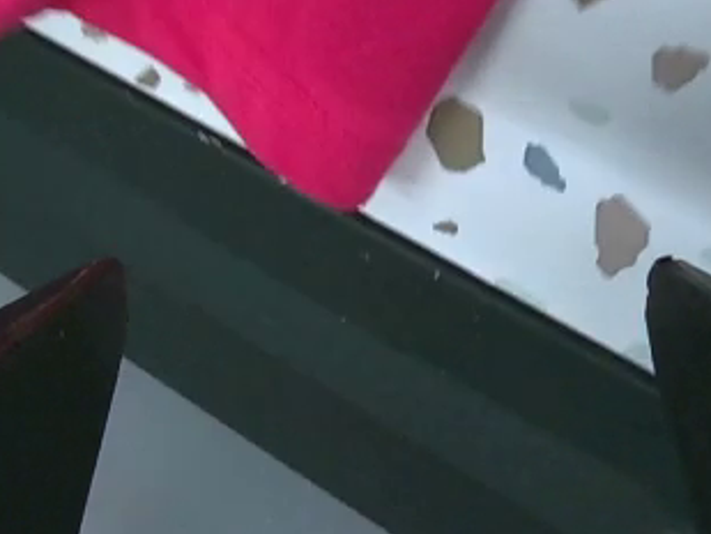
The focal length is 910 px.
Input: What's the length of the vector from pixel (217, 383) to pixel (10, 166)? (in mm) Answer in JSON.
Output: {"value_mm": 97}
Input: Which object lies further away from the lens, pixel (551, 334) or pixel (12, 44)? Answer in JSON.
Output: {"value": "pixel (12, 44)"}
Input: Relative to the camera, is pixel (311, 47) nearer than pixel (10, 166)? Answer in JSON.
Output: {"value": true}
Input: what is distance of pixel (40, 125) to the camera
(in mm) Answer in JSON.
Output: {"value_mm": 274}
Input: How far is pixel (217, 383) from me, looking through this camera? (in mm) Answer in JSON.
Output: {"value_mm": 299}
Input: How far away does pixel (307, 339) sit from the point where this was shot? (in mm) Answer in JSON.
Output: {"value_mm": 262}
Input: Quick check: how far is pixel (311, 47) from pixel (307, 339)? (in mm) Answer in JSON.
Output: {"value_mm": 100}
